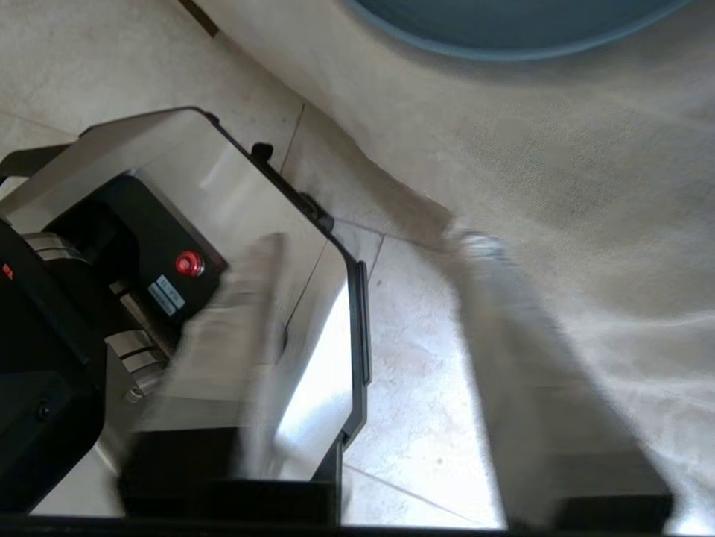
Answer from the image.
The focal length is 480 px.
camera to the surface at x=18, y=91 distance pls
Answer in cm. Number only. 86.8
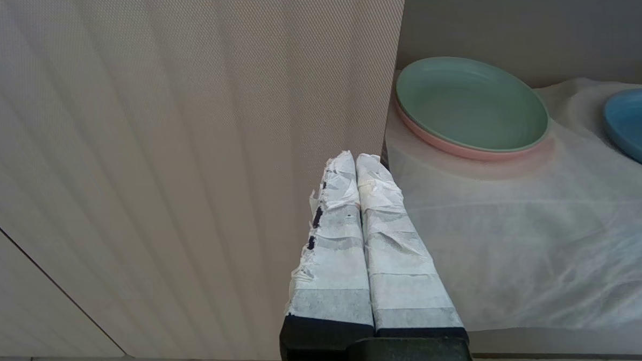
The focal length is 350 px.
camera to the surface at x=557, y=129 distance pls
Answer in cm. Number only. 48.4
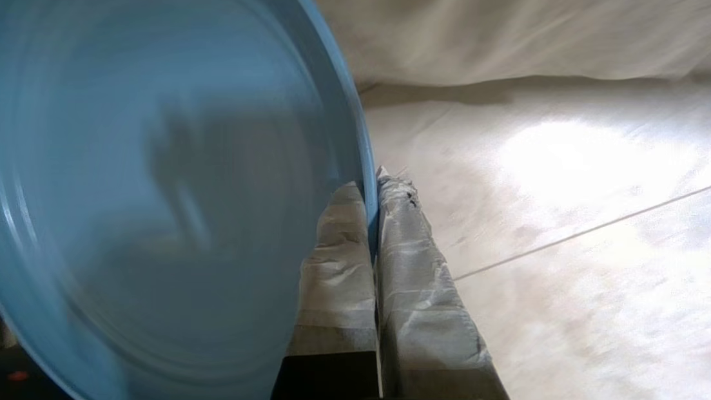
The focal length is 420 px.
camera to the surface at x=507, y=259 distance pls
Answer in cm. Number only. 71.8
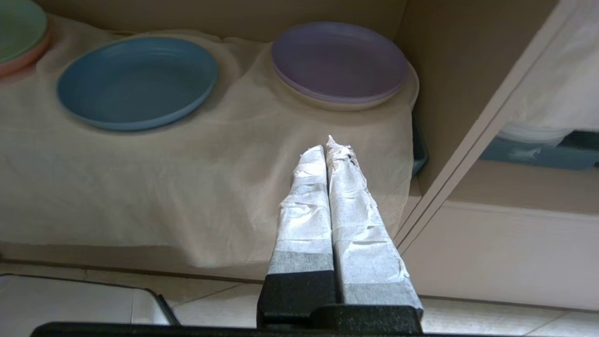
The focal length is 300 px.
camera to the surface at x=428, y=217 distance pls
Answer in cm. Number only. 48.4
